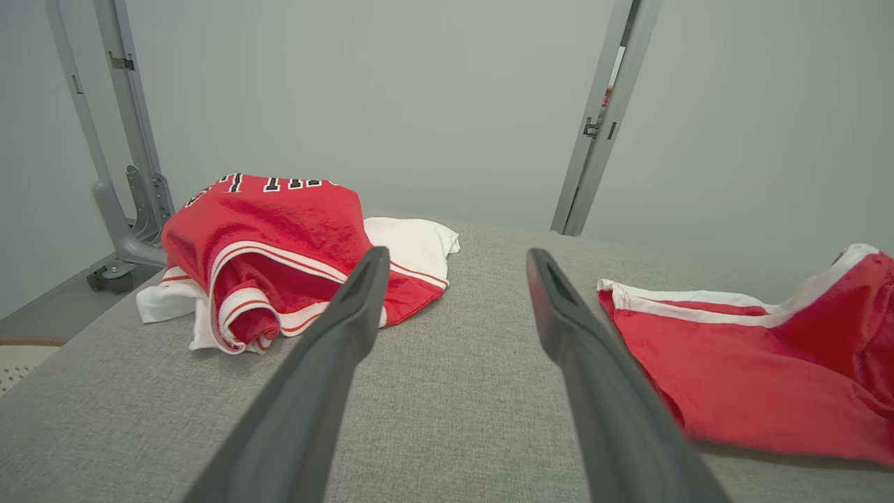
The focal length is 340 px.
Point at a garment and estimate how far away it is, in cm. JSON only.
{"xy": [268, 239], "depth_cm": 26.8}
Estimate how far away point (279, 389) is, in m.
0.062
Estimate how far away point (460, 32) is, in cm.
63.8
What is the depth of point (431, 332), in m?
0.281
